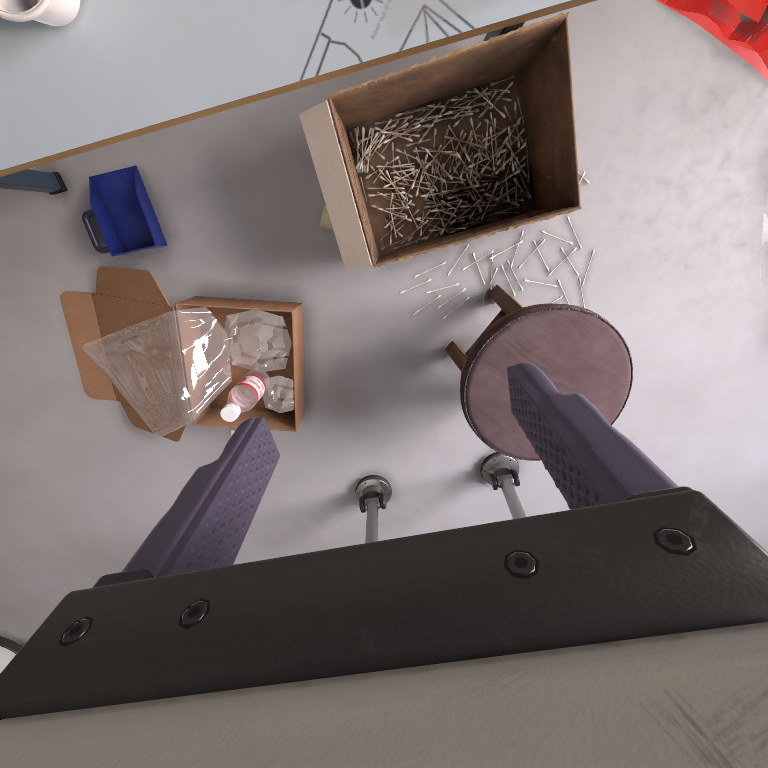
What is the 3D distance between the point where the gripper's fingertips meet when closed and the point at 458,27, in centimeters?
24.1

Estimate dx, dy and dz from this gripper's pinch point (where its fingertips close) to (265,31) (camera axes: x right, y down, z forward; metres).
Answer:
(-0.073, -0.224, 0.078)

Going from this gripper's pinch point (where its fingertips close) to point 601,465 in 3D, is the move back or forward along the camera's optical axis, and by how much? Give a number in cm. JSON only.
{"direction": "back", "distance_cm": 6.7}

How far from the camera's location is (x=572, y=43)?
66.1 centimetres

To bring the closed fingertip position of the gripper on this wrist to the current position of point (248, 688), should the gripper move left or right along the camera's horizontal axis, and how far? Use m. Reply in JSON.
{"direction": "left", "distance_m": 0.019}

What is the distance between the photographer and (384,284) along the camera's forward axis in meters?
0.824

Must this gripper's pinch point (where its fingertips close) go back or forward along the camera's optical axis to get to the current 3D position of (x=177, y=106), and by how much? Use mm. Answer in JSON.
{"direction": "forward", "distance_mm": 93}

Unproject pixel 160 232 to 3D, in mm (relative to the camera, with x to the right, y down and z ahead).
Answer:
(-459, -311, 783)

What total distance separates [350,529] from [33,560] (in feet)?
3.212

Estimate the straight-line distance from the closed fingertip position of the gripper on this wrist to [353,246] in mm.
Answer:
528

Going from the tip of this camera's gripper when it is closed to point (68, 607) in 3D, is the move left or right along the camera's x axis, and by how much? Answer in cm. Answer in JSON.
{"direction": "left", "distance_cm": 5.6}

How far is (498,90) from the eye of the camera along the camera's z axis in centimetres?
67.9

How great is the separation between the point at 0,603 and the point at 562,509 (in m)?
1.780

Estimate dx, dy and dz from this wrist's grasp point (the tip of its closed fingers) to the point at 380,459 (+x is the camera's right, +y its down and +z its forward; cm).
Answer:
(-1.0, 18.5, 84.4)

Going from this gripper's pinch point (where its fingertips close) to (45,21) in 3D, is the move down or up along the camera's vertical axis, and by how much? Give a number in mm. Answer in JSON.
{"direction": "up", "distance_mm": 221}

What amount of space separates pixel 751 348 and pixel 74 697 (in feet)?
3.931

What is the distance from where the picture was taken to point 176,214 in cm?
77.8

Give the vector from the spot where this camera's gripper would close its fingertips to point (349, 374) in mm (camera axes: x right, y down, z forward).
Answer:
(-83, -34, 753)

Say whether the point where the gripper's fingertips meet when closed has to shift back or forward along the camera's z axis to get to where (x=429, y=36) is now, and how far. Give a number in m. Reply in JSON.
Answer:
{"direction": "forward", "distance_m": 0.077}

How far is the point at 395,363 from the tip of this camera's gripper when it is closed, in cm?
74.3
